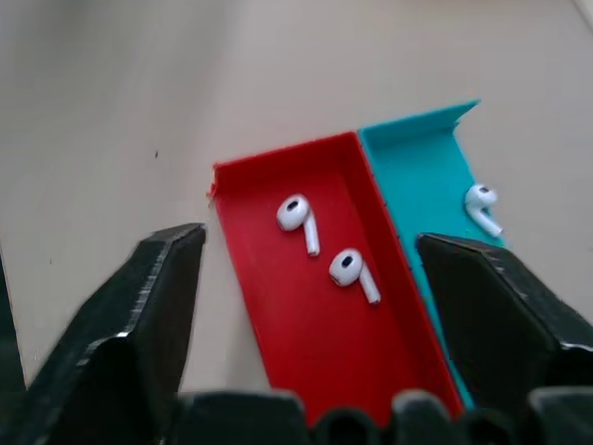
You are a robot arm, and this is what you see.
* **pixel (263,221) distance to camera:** 196 mm.
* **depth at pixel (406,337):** 185 mm.
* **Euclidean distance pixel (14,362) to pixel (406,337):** 169 mm.
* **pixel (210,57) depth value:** 215 mm.
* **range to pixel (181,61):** 212 mm.
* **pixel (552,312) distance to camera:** 64 mm.
